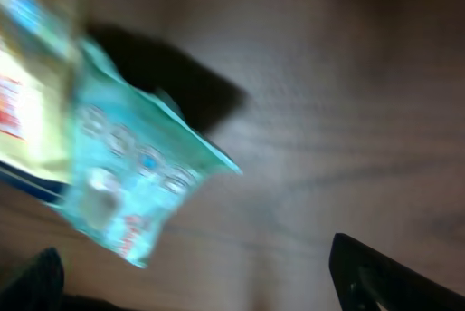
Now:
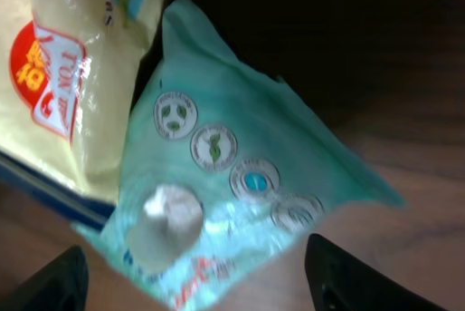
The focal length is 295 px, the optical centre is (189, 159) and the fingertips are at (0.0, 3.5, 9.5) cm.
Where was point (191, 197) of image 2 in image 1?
[112, 175]
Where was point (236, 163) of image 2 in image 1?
[135, 150]
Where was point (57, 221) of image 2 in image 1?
[33, 201]
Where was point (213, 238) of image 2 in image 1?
[132, 202]
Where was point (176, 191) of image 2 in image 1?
[104, 172]
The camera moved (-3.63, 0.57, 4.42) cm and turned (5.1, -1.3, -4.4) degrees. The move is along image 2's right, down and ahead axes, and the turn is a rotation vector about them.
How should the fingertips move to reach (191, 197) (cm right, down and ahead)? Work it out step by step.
In image 1: (112, 175)
Lens distortion: small
Corrected for the turn = (112, 175) rotated by (-5.1, 1.3, 4.4) degrees = (117, 196)
Shift in x = 117 − 191 = -74 px
Pixels from centre = 117 − 189 = -72 px
Depth = (focal length × move right − pixels from centre × move ahead) / shift = (295 × (-3.63) − (-72) × 4.42) / (-74) = (-1070.85 − (-318.24)) / (-74) = -752.61 / (-74) = 10.2 cm
Right of the camera = (x − centre x) × depth / focal length = (191 − 189) × 10.2 / 295 = 0.1 cm
Down from the camera = (y − centre y) × depth / focal length = (197 − 159) × 10.2 / 295 = 1.3 cm
Offset = (right, down, depth) − fingertips = (0.1, 1.3, 10.2) − (0.0, 3.5, 9.5) = (0.1, -2.2, 0.7) cm
Between the fingers? no
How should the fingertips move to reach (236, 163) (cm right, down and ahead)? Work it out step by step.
In image 1: (135, 150)
Lens distortion: small
Corrected for the turn = (135, 150) rotated by (-5.1, 1.3, 4.4) degrees = (142, 172)
Shift in x = 142 − 236 = -94 px
Pixels from centre = 142 − 189 = -47 px
Depth = (focal length × move right − pixels from centre × move ahead) / shift = (295 × (-3.63) − (-47) × 4.42) / (-94) = (-1070.85 − (-207.74)) / (-94) = -863.11 / (-94) = 9.2 cm
Right of the camera = (x − centre x) × depth / focal length = (236 − 189) × 9.2 / 295 = 1.5 cm
Down from the camera = (y − centre y) × depth / focal length = (163 − 159) × 9.2 / 295 = 0.1 cm
Offset = (right, down, depth) − fingertips = (1.5, 0.1, 9.2) − (0.0, 3.5, 9.5) = (1.5, -3.4, -0.3) cm
Between the fingers? no
